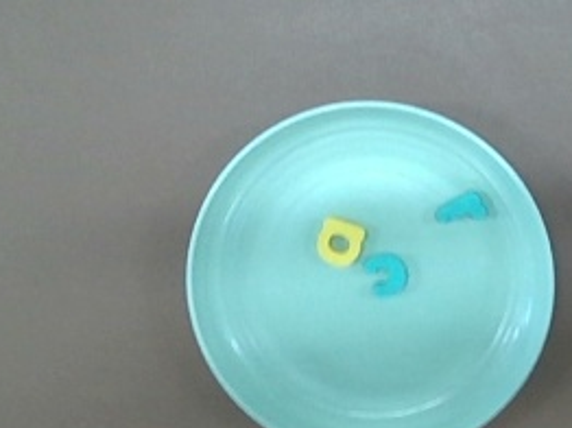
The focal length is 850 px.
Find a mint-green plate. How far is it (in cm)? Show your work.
Position in the image: (348, 372)
Edge pixels: (188, 281), (553, 281)
Size in the image = 553 - 188 = 365 px
Physical size ~ 19.7 cm
Depth = focal length * physical size / size in the image = 850 * 19.7 / 365 = 45.9 cm
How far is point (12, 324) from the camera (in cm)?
49.5
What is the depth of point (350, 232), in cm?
46.3
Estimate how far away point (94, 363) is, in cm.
49.7
